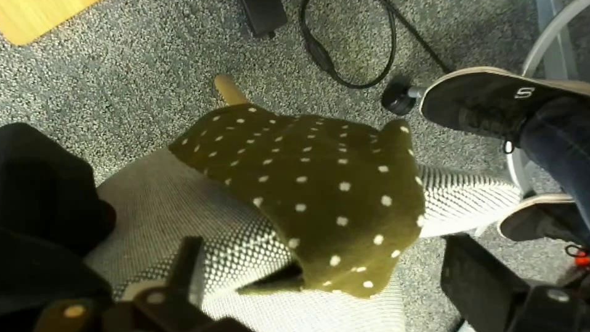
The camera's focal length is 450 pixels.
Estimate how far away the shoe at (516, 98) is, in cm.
78.4
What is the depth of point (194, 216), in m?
0.195
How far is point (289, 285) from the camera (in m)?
0.177
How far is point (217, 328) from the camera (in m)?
0.094
